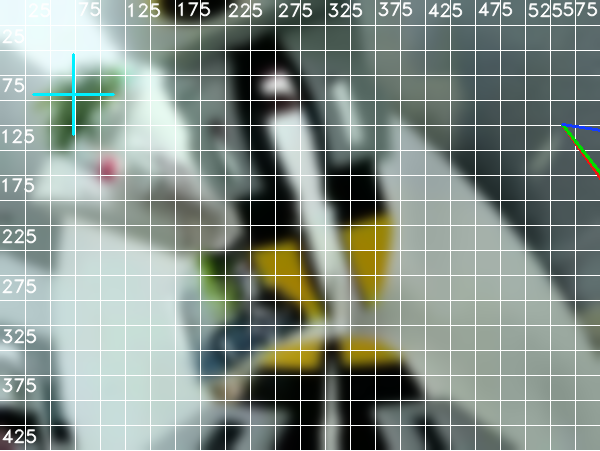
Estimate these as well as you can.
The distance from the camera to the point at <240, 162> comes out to 10.2 centimetres.
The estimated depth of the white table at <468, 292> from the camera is 14.5 centimetres.
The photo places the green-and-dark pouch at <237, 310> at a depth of 22.6 centimetres.
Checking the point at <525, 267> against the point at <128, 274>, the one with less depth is the point at <525, 267>.
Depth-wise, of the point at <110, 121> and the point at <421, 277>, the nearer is the point at <421, 277>.
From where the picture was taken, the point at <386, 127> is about 9.1 centimetres away.
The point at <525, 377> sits 10.5 centimetres from the camera.
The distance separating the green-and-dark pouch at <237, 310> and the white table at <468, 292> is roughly 18.1 centimetres.
